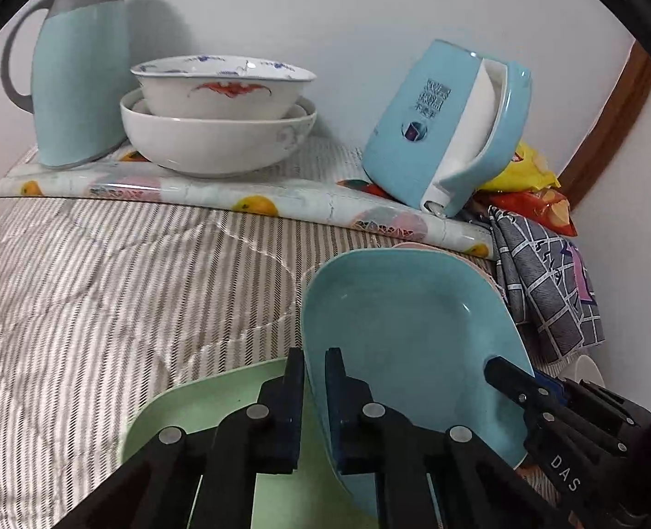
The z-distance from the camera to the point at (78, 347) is 12.3 centimetres.
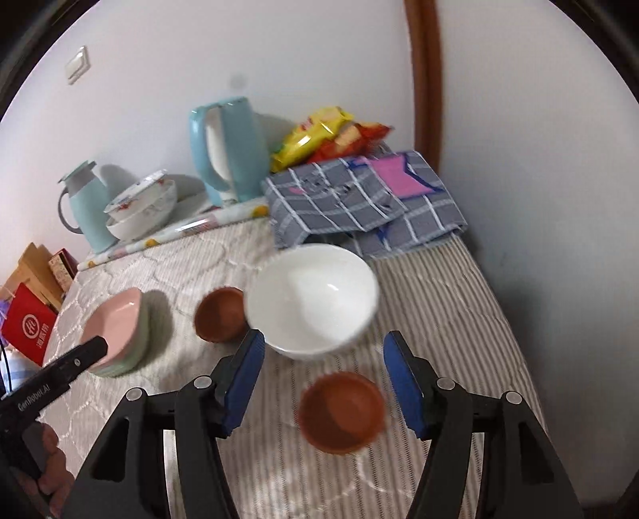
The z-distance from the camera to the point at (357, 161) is 34.8 centimetres.
